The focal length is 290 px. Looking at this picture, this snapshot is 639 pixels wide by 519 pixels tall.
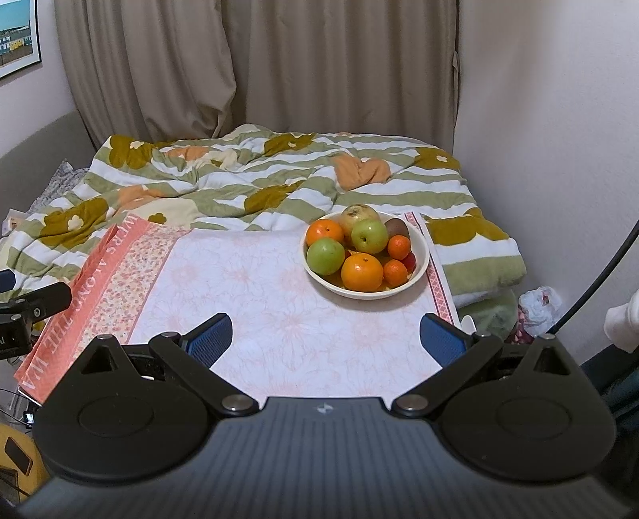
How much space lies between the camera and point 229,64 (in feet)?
3.848

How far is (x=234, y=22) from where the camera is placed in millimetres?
1100

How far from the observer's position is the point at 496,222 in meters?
1.037

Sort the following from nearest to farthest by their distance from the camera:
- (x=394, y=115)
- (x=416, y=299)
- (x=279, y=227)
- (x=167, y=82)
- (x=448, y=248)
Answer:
(x=416, y=299), (x=448, y=248), (x=279, y=227), (x=167, y=82), (x=394, y=115)

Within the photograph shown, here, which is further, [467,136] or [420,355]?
[467,136]

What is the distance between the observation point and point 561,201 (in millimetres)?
642

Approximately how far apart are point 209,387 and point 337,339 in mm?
327

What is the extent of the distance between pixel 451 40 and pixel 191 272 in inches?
57.50

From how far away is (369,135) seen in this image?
139.5cm

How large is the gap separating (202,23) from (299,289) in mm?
1357

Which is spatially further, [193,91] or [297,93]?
[297,93]

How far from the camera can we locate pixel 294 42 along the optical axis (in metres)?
1.207

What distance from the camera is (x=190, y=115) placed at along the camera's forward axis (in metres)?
1.356

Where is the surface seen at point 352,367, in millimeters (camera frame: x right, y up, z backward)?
(35, -149, -343)

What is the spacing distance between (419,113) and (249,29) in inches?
39.01

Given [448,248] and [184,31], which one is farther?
[184,31]

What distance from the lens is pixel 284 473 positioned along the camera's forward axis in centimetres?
3.8

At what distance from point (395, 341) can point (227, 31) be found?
4.879ft

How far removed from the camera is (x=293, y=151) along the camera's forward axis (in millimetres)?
1231

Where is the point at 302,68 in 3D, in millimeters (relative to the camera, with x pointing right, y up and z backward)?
(-104, 888, -1303)

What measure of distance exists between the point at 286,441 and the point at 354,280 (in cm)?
35.8

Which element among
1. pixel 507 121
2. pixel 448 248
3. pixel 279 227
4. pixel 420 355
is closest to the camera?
pixel 420 355

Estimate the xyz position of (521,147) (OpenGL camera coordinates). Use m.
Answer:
(0.675, 0.335, -0.810)
